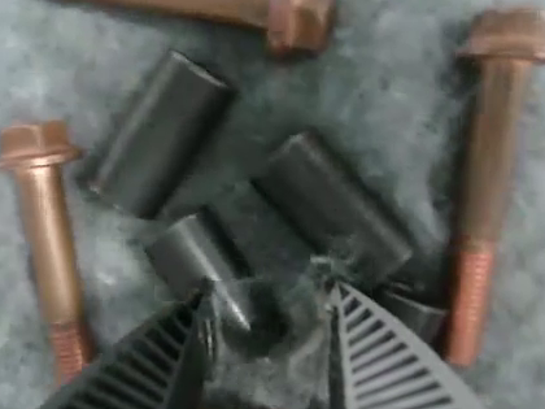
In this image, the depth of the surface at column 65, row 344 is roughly 13 centimeters.
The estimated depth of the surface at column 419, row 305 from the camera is 12 centimeters.
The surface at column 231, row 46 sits 12 centimeters from the camera.
